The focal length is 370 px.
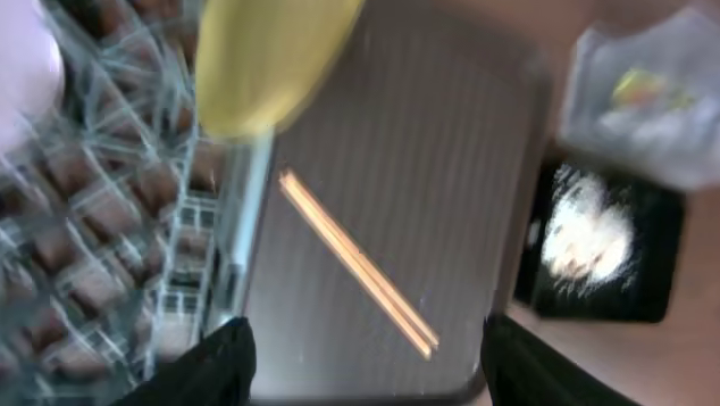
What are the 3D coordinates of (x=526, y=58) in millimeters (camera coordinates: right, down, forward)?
(185, -160, 407)

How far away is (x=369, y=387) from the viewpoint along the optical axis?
36.8cm

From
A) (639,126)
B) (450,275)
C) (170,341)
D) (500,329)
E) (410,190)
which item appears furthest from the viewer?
(639,126)

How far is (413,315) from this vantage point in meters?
0.380

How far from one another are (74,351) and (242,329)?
0.252m

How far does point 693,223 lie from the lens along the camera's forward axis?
58.0 centimetres

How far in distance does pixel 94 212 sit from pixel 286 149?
0.146m

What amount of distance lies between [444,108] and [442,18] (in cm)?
8.6

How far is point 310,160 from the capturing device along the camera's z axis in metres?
0.322

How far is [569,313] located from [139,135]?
51.6 cm

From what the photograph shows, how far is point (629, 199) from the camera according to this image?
0.506m

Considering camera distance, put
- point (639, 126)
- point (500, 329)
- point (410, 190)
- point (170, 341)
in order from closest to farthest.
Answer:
point (500, 329) → point (170, 341) → point (410, 190) → point (639, 126)

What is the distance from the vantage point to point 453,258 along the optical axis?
39.4 centimetres

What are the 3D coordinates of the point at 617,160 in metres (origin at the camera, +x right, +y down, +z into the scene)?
(0.339, -0.055, 0.480)

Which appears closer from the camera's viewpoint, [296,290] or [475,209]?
[296,290]

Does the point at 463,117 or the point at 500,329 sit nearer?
the point at 500,329

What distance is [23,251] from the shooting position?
24.2 cm

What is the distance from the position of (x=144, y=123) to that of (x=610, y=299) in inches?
23.38

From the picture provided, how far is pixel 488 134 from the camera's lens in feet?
1.303

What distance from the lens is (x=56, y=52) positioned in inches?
7.94

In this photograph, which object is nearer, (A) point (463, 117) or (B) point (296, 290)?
(B) point (296, 290)

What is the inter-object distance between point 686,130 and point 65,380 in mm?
785

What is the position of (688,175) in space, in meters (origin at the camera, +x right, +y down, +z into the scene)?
(0.502, -0.042, 0.554)
